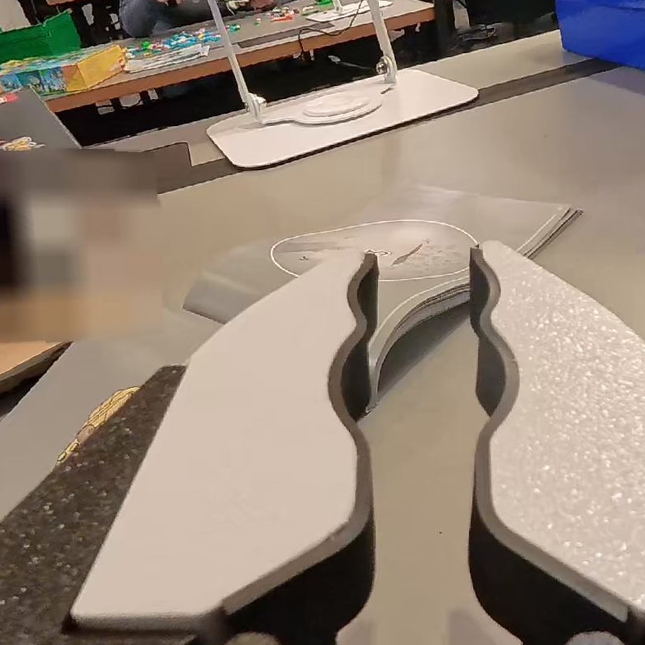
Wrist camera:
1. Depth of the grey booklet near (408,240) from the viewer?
approximately 360 mm
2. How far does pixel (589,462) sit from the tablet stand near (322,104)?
approximately 580 mm
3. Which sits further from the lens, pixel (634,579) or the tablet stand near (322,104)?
the tablet stand near (322,104)
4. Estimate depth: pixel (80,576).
approximately 72 mm
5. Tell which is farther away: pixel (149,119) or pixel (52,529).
pixel (149,119)
